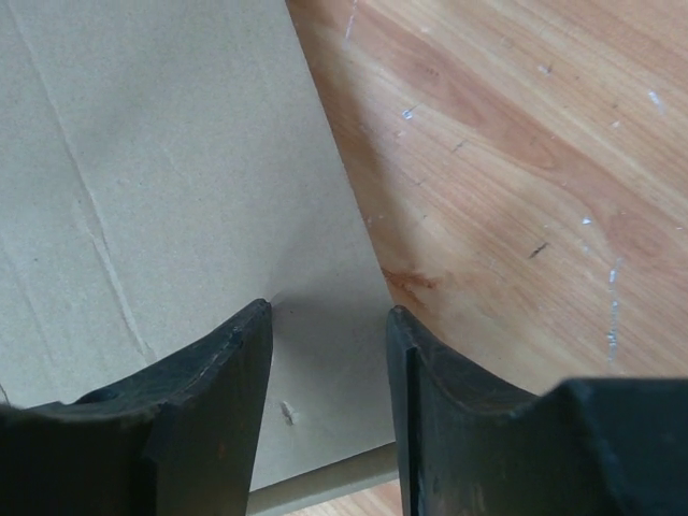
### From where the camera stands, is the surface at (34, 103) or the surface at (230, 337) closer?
The surface at (230, 337).

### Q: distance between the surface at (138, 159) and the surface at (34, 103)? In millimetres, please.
Around 40 mm.

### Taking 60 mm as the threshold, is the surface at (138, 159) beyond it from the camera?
Yes.

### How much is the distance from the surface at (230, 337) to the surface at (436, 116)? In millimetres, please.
Around 101 mm.

